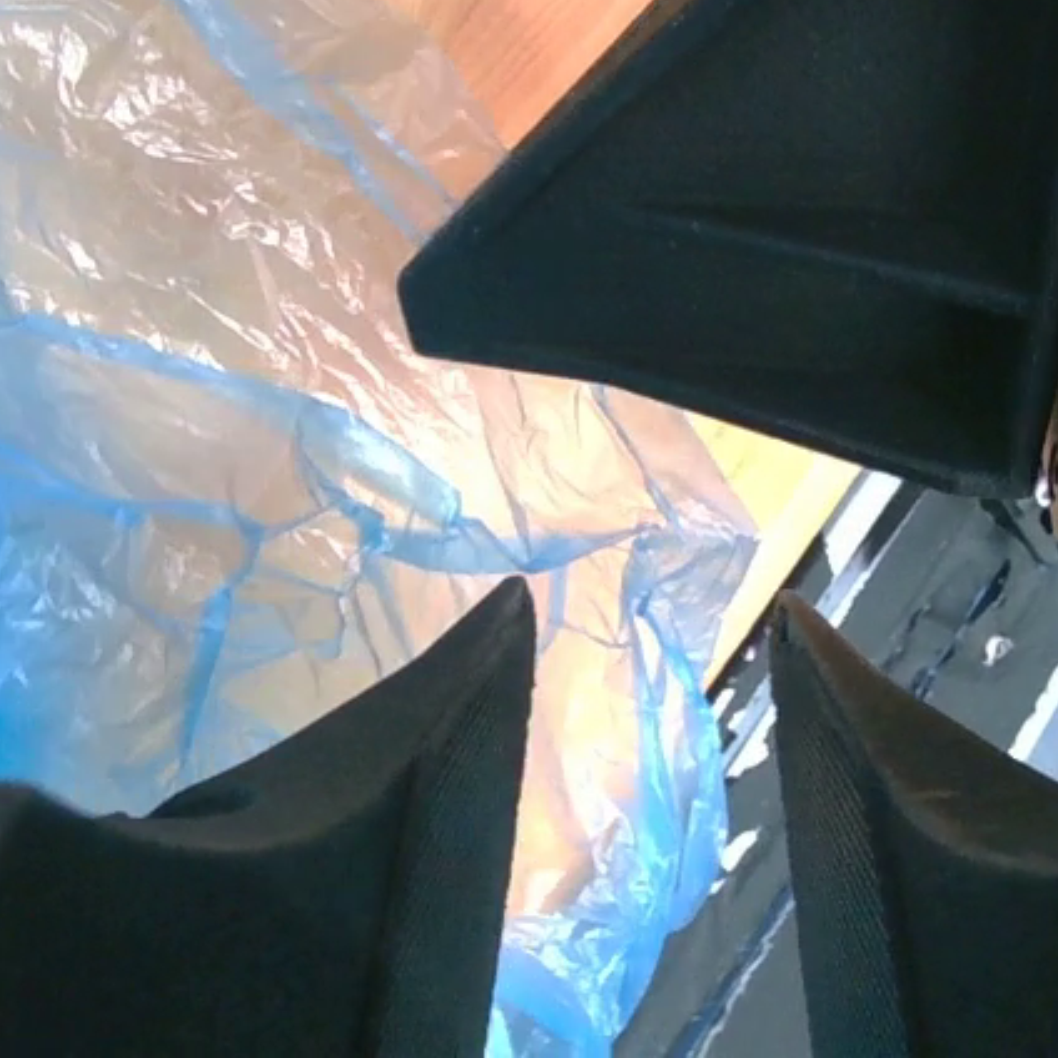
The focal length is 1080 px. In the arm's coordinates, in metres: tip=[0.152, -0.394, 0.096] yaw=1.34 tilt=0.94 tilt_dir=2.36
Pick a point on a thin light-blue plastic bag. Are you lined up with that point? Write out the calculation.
Thin light-blue plastic bag: at (48, 495)
Where the gripper would land if lowered straight down: (406, 517)
Offset right in the picture ≈ -0.064 m
Offset up in the picture ≈ 0.009 m
Picture right, in the arm's axes = (cos(yaw), sin(yaw)) = (cos(1.34), sin(1.34)) = (0.229, 0.973)
Picture up, in the arm's axes = (-sin(yaw), cos(yaw)) = (-0.973, 0.229)
Move = offset right × picture right + offset up × picture up = -0.064 × (0.229, 0.973) + 0.009 × (-0.973, 0.229) = (-0.023, -0.060) m
New position = tip + move = (0.152, -0.394) + (-0.023, -0.060) = (0.129, -0.454) m
Length of the move = √((-0.023)² + (-0.060)²) = 0.064 m
Lined up (within 0.02 m)? 0.064 ≥ 0.02, so no
